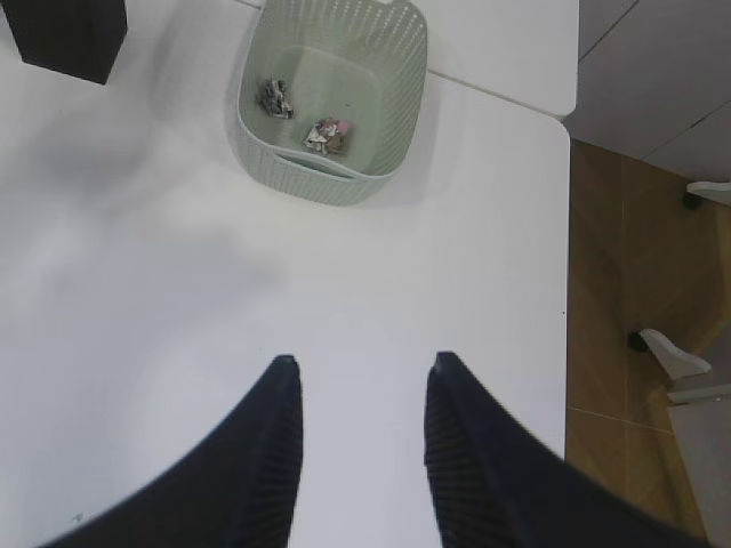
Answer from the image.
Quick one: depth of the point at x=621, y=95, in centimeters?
143.7 centimeters
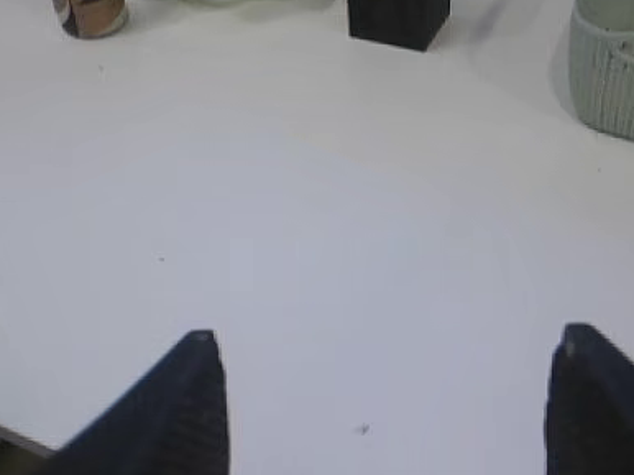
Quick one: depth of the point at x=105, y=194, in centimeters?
57.1 centimeters
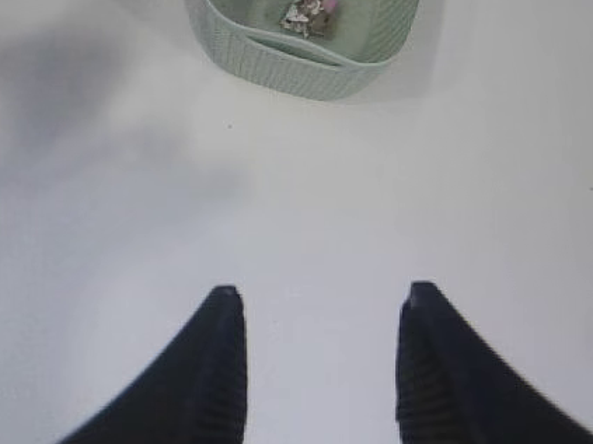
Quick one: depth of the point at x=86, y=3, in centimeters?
51.7 centimeters
